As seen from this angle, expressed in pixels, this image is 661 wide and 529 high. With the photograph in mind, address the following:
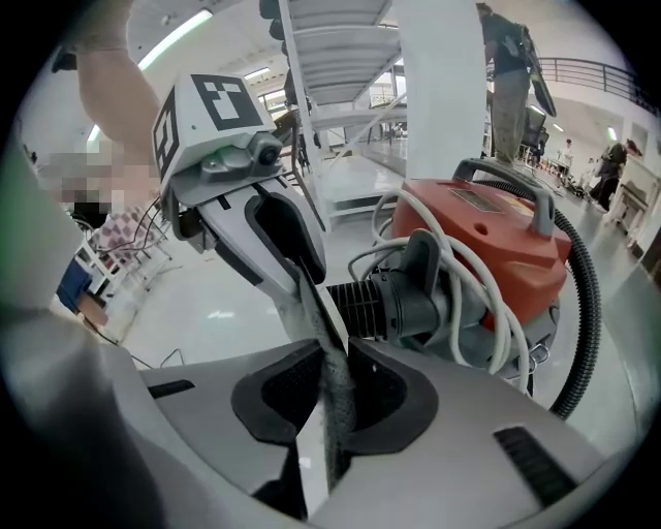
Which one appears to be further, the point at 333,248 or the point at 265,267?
the point at 333,248

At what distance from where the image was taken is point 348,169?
124.4 cm

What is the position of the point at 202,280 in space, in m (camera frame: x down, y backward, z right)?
(0.109, -0.791, -0.833)

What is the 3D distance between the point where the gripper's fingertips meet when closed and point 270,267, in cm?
6.5

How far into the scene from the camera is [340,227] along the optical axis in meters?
0.943

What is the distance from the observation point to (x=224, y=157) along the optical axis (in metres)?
0.084

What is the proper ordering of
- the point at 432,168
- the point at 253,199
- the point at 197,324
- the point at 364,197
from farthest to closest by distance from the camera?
1. the point at 364,197
2. the point at 197,324
3. the point at 432,168
4. the point at 253,199

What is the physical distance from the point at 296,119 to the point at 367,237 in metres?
0.705

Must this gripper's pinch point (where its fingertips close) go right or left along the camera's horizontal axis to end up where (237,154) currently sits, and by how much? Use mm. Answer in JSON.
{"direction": "left", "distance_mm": 68}

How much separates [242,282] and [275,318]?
1.034ft

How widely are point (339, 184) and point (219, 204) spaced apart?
3.334 ft

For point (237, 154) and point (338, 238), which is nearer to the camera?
point (237, 154)

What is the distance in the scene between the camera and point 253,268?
0.100 metres

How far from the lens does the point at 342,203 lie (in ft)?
2.861

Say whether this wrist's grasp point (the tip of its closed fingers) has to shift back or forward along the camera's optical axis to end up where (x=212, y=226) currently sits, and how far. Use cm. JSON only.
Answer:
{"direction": "back", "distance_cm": 1.9}

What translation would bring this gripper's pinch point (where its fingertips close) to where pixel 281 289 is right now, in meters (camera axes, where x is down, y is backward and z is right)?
(-0.034, -0.001, -0.033)

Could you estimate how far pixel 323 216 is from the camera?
83.8 cm

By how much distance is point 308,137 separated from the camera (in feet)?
1.929

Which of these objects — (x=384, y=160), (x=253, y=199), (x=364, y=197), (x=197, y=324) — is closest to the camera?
(x=253, y=199)

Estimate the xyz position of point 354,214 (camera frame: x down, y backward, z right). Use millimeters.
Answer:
(-332, -1033, 120)

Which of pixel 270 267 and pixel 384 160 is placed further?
pixel 384 160

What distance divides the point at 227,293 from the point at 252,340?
0.323 meters

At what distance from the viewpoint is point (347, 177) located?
1.084 meters

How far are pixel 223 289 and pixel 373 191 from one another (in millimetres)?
993

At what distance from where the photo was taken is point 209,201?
0.086 meters

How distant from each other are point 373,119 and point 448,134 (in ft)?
1.221

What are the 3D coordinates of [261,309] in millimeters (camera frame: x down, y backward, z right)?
(201, -621, -326)
